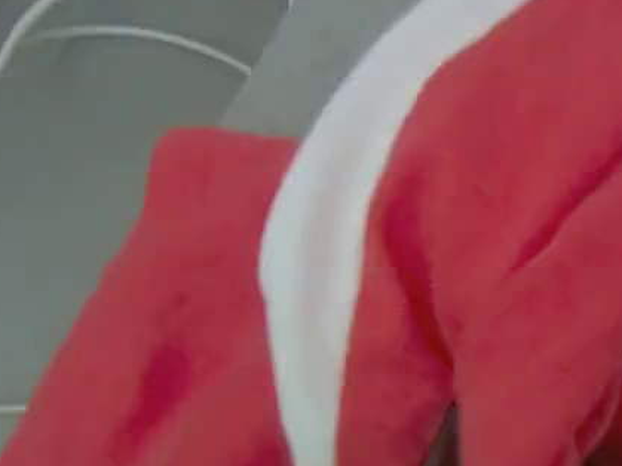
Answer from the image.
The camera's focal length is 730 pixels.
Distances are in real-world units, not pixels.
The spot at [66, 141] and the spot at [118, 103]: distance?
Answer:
4.9 centimeters
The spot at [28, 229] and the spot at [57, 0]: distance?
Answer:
20.0 centimeters
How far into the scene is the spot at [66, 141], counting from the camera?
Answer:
65.3 centimeters
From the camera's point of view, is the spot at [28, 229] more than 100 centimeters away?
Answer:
no
